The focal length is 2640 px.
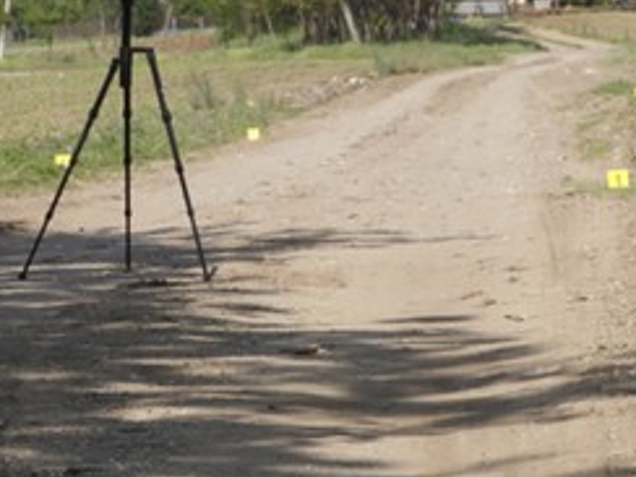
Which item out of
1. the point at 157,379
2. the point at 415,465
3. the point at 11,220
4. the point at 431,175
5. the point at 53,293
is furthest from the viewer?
the point at 431,175

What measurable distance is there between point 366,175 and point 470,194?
9.32ft

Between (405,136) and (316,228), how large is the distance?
12.9 m

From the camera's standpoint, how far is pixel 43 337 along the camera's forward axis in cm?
1105

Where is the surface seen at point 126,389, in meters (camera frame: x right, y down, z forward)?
(-0.69, 0.55, 9.69)

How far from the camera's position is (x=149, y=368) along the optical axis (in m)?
10.2

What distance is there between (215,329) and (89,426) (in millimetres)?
2596

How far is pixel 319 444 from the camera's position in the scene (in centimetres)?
868

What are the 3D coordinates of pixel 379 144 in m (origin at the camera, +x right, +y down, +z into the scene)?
(0.65, -1.00, 28.26)

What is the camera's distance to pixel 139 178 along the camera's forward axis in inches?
894

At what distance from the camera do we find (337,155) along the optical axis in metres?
26.1

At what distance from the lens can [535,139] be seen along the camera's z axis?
28.0m

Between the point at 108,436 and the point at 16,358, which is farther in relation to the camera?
the point at 16,358

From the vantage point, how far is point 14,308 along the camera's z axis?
40.0 ft

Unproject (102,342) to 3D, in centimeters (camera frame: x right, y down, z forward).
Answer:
(-88, 43, 1091)

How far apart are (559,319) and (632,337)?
856 mm

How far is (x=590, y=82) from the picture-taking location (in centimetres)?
4677

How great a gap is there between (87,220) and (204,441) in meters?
9.25

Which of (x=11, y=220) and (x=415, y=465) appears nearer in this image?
(x=415, y=465)

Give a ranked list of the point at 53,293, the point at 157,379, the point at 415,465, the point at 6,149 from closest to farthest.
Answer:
the point at 415,465
the point at 157,379
the point at 53,293
the point at 6,149

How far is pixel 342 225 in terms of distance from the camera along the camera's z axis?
678 inches

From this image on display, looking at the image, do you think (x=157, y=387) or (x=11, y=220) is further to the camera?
(x=11, y=220)

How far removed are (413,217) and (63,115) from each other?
2171cm
